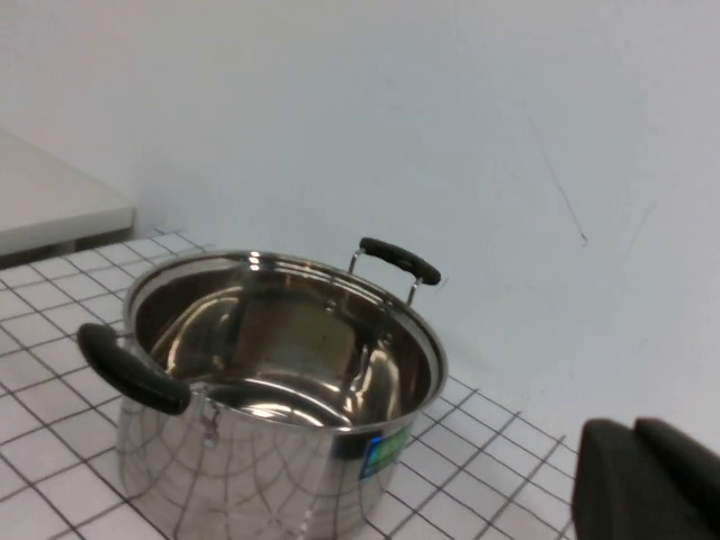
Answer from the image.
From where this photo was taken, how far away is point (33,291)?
648 millimetres
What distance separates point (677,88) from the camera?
533 millimetres
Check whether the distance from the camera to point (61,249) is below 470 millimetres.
no
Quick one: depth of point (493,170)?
632 millimetres
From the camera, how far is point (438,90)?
638 millimetres
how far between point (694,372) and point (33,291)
602 millimetres
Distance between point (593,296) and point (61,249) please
636 millimetres
